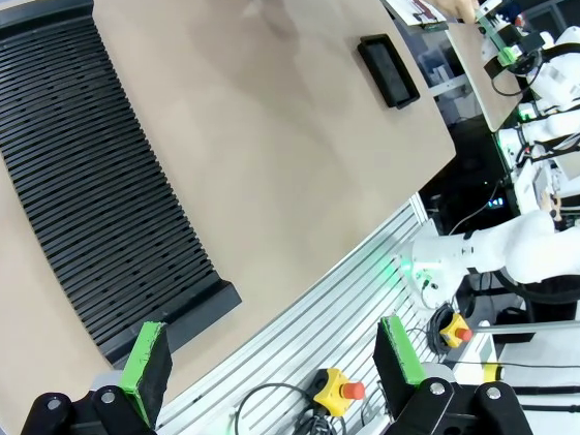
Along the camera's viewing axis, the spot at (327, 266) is 62.9 centimetres out.
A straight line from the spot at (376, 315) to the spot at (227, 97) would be 65.2 centimetres long.
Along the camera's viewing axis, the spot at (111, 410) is 8.5 centimetres out.
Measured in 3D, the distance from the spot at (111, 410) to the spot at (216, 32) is 61.6 centimetres.
